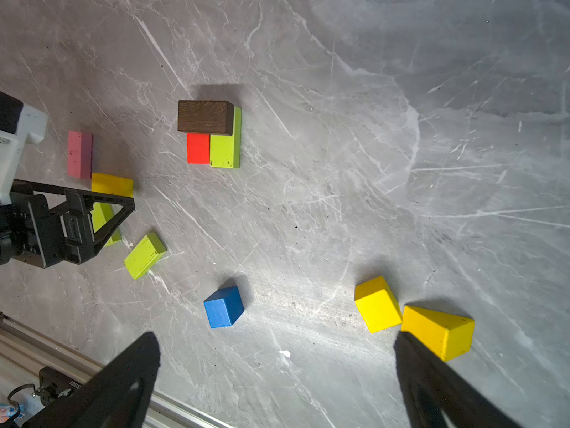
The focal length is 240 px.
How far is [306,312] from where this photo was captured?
26.5cm

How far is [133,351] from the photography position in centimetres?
8.1

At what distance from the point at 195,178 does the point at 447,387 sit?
28.0 centimetres

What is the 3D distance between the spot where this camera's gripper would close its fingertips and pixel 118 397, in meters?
0.052

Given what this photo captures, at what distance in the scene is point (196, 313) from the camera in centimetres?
31.1

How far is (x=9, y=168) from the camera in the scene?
0.656ft

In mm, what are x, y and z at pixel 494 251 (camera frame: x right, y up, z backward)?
(174, -29, -208)

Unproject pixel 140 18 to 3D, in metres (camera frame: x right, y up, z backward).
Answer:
(-0.179, 0.226, -0.282)

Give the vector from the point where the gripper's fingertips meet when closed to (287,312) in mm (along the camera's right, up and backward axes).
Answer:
(7, -56, -177)

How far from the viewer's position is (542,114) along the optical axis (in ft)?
0.616

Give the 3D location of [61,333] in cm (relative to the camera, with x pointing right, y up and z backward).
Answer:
(-39.1, -19.5, -40.9)

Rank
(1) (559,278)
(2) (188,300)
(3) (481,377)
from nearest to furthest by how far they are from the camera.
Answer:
1. (1) (559,278)
2. (3) (481,377)
3. (2) (188,300)

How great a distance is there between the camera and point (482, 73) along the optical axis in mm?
195

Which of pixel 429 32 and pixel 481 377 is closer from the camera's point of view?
pixel 429 32

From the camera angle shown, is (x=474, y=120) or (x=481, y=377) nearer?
(x=474, y=120)

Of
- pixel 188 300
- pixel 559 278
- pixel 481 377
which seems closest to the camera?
pixel 559 278

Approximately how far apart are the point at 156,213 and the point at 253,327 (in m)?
0.185

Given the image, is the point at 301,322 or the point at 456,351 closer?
the point at 456,351

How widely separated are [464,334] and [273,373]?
0.200 metres

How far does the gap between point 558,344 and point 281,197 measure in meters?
0.256

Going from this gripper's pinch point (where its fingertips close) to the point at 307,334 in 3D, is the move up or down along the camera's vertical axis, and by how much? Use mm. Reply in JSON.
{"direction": "down", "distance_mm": 76}

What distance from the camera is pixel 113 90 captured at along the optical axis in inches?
12.13

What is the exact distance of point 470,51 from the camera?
7.67 inches

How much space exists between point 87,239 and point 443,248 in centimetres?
33.4

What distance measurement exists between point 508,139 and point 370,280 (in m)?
0.155

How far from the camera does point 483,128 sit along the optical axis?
0.653ft

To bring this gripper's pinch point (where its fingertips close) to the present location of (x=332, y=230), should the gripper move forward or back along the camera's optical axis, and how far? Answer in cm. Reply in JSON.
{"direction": "forward", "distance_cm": 15.0}
